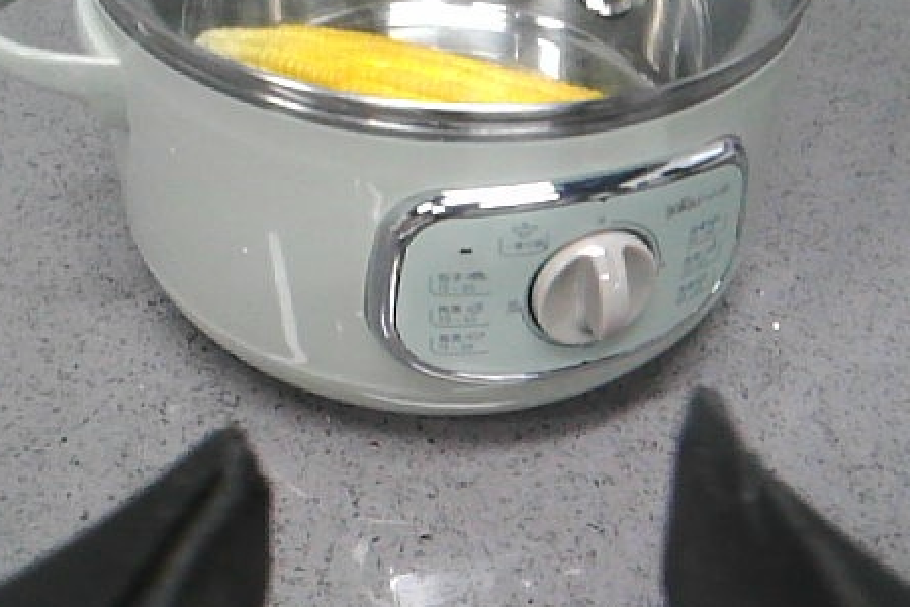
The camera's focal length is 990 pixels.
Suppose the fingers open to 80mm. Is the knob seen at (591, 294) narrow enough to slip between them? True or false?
true
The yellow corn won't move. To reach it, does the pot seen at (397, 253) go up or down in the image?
up
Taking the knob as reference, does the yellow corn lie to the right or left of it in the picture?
left
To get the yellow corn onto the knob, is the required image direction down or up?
down
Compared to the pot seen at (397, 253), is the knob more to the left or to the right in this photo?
right
